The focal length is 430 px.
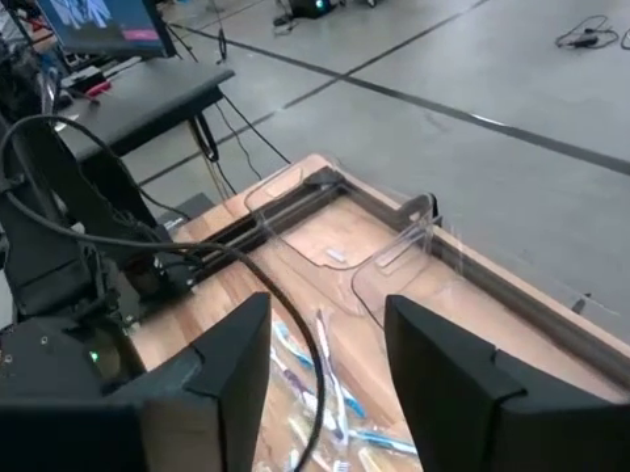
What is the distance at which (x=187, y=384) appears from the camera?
59 mm

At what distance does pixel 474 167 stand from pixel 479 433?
2250 mm

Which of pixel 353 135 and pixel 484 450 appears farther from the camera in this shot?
pixel 353 135

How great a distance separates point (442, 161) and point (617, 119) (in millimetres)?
830

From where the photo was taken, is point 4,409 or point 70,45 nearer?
point 4,409

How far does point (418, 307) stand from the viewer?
0.10 metres

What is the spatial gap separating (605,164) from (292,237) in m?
1.82

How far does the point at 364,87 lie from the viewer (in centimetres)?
316.7

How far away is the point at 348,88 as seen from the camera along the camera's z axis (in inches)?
127.27

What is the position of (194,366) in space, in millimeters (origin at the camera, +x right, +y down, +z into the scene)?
(-19, 20, 65)

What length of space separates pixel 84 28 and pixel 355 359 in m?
1.06

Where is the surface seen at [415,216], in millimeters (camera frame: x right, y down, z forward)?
(151, -29, 656)

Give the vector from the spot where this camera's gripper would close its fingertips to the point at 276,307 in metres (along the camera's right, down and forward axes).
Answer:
(-0.061, 0.085, 0.507)

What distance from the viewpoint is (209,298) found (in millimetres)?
669

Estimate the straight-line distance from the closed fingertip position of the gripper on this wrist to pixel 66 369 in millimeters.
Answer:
225

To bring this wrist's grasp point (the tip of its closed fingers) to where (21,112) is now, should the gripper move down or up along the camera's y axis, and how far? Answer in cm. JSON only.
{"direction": "up", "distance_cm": 13.6}

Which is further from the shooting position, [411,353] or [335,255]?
[335,255]

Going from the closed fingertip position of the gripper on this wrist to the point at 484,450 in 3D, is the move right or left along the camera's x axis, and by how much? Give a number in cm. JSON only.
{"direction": "right", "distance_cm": 2.1}

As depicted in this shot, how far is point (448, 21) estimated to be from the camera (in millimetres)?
3739

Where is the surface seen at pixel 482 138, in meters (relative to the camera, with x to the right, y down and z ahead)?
(0.889, -0.522, 2.325)

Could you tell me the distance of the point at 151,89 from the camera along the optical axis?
44.16 inches

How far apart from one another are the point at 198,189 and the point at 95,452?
2.51 metres

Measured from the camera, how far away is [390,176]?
2267 mm

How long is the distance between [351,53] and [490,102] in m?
1.58

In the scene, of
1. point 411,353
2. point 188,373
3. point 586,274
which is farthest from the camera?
point 586,274

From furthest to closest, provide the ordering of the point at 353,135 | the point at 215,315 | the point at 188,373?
the point at 353,135 > the point at 215,315 > the point at 188,373

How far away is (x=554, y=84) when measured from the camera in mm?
2536
